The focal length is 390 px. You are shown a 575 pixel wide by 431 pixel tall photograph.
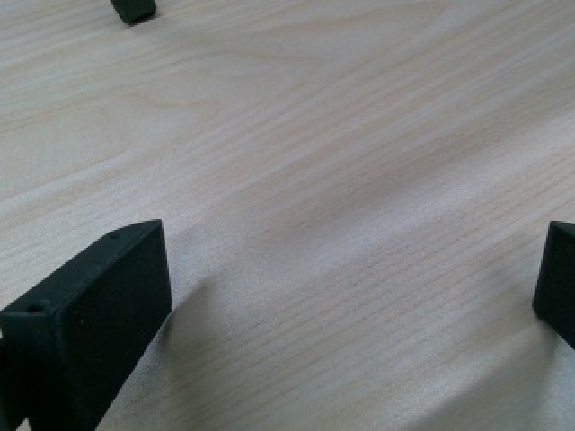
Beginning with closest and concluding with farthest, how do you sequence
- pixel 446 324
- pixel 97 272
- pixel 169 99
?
pixel 97 272
pixel 446 324
pixel 169 99

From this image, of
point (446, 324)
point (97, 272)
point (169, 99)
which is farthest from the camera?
point (169, 99)

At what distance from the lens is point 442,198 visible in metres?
0.143

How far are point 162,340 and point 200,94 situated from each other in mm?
110

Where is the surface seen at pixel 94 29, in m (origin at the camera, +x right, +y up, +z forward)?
(-0.102, 0.099, 0.214)

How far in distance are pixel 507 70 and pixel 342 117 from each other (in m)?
0.081

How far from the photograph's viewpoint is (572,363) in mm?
108

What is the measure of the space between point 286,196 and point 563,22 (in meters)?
0.163

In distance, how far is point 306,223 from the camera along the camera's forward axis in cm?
14.4

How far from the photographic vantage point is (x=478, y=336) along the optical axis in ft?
0.390

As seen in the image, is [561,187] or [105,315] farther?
[561,187]

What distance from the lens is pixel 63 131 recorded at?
179 millimetres

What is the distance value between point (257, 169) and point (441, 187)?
7.2cm

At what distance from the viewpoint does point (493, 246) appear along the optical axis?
0.132 m

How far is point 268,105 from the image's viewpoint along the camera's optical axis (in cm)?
17.5

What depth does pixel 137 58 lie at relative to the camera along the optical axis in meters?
0.199

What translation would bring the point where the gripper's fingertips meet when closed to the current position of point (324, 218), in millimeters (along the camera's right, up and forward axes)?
(-4, 7, 32)

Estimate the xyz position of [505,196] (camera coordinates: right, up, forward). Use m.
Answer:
(0.082, 0.007, 0.141)

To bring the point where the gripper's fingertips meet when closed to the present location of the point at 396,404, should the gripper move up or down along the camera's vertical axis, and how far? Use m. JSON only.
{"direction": "down", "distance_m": 0.049}

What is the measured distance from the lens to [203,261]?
14.1cm

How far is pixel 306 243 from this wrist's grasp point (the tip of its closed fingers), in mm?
30

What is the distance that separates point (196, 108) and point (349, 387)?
0.131 m

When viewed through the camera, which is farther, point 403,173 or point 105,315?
point 403,173

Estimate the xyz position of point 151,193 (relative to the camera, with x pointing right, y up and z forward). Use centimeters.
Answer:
(-5.3, 0.9, 15.8)

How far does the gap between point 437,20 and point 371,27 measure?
0.033 meters

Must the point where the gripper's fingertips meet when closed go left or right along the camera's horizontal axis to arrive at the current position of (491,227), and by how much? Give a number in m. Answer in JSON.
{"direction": "right", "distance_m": 0.056}
